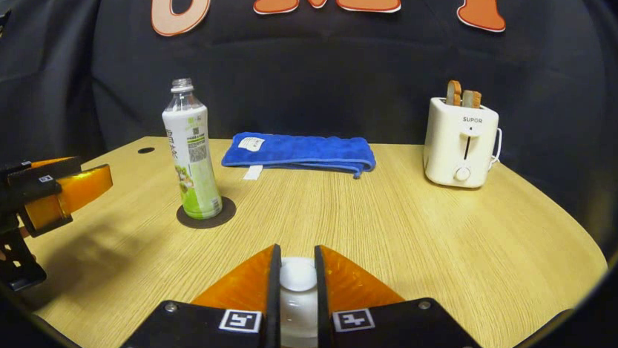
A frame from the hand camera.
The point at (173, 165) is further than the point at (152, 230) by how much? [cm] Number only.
23.5
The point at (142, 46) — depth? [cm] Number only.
50.7
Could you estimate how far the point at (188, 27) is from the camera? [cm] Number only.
50.1
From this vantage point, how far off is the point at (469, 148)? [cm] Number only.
36.8
